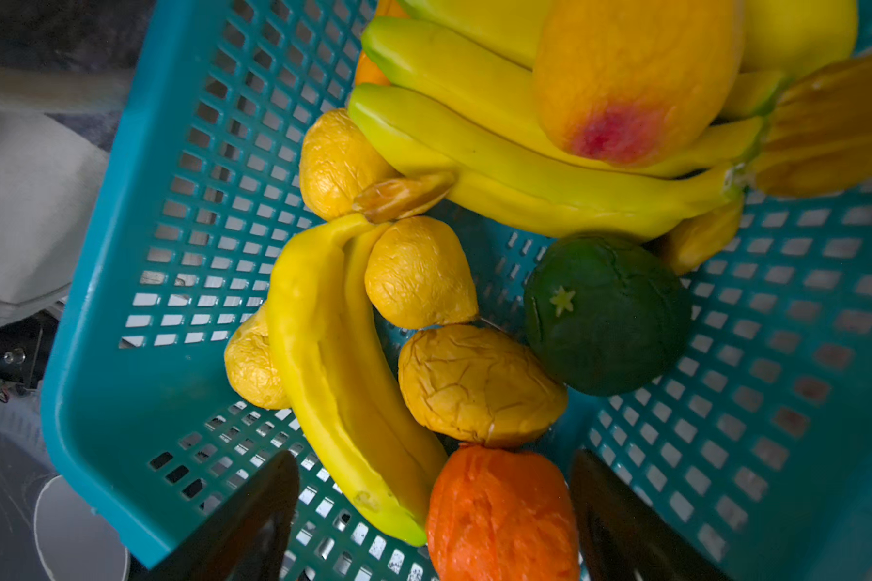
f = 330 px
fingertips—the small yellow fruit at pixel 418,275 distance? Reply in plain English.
The small yellow fruit at pixel 418,275 is 81 millimeters away.
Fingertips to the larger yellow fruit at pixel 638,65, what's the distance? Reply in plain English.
The gap is 124 millimeters.
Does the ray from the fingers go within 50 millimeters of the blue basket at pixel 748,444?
no
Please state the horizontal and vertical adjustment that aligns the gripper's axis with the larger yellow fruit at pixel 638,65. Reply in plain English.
In the gripper's frame, pointing the fingers straight at the larger yellow fruit at pixel 638,65 calls for a shift of 60 millimeters to the right and 98 millimeters up.
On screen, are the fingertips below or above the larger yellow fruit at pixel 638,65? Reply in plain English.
In the camera image, the fingertips are below the larger yellow fruit at pixel 638,65.
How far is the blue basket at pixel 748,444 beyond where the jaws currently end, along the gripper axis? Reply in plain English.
The blue basket at pixel 748,444: 9 millimeters.
